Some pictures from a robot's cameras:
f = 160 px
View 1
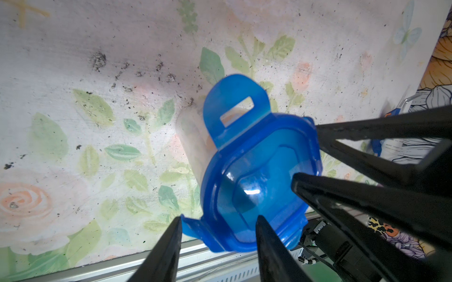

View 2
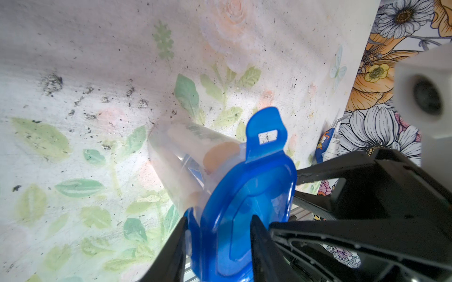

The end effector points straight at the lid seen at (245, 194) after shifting 0.013 metres right and 0.019 metres up.
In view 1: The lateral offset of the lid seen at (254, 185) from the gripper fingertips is 0.021 metres right.
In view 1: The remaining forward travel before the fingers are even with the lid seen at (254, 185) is 0.014 metres.
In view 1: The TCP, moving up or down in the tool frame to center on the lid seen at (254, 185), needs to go 0.017 metres up.
